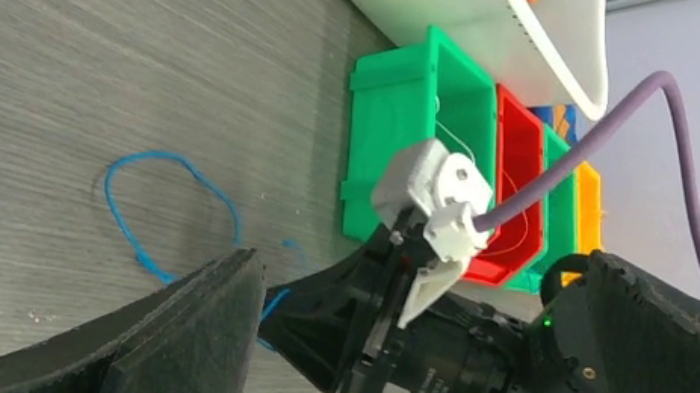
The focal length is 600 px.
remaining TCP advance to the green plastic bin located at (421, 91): 25 cm
